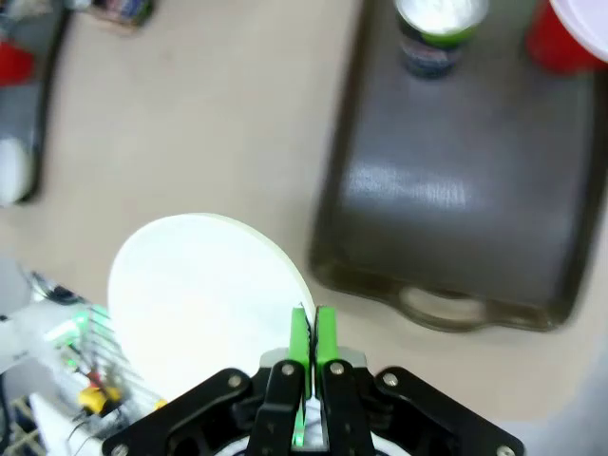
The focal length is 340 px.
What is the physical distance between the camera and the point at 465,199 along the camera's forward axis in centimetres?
30.4

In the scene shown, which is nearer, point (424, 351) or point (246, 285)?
point (246, 285)

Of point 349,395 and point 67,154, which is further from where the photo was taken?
point 67,154

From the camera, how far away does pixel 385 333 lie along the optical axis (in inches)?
13.83

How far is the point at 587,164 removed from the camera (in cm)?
26.2

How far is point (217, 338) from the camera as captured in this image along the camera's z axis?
170 millimetres

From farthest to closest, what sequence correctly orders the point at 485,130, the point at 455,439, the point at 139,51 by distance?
the point at 139,51 → the point at 485,130 → the point at 455,439

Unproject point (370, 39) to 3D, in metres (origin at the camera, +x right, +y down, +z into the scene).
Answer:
(0.062, -0.194, 0.301)

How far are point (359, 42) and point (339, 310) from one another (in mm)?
275

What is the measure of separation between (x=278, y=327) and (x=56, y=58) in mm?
595

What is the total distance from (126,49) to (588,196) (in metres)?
0.59

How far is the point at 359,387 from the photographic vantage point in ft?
0.33

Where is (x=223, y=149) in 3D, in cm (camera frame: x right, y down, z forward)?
(-9.4, -9.5, 36.5)

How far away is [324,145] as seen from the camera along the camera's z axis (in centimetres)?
33.5

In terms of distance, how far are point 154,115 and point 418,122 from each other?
30.9 centimetres

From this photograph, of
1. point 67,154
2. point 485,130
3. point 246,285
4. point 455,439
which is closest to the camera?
point 455,439

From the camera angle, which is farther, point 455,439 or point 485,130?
point 485,130

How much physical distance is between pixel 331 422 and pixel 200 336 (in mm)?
111

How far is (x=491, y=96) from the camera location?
0.917ft

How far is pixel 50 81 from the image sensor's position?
1.387 ft

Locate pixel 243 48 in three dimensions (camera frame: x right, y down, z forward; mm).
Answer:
(-72, -207, 340)

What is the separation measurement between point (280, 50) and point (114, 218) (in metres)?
0.31

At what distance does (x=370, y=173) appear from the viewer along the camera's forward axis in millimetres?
325
